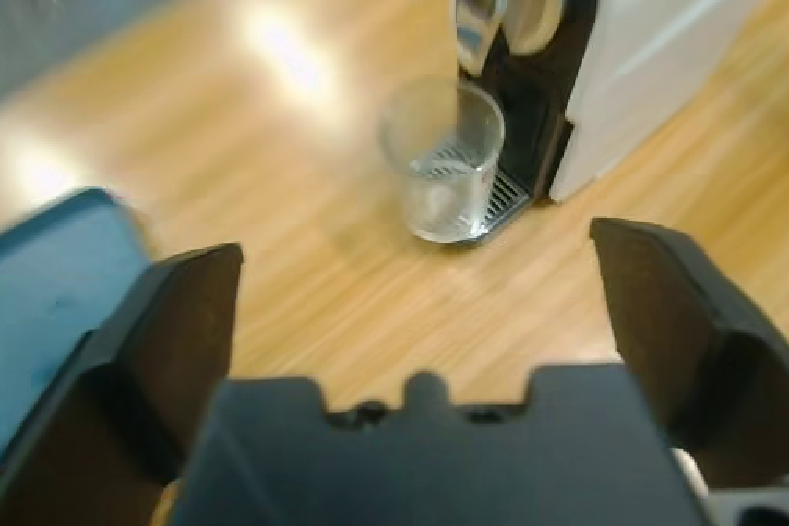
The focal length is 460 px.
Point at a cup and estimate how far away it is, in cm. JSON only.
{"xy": [440, 124], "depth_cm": 31.8}
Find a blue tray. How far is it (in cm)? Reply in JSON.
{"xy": [11, 304], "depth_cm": 35.7}
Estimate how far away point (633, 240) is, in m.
0.103
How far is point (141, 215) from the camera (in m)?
0.383
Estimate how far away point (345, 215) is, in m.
0.375
